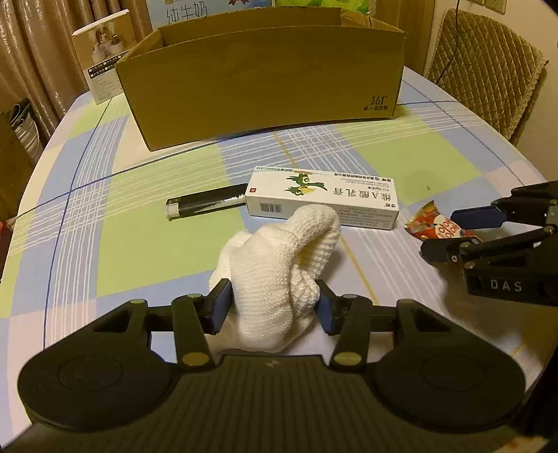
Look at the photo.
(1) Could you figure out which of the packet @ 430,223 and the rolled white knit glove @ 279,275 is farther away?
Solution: the packet
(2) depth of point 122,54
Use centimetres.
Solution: 39.1 cm
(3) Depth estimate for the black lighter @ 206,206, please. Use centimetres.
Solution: 22.9 cm
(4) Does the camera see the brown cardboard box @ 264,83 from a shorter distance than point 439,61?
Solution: yep
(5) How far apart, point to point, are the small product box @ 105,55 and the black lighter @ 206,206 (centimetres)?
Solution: 45.5 cm
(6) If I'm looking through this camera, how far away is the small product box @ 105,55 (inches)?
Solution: 14.5 in
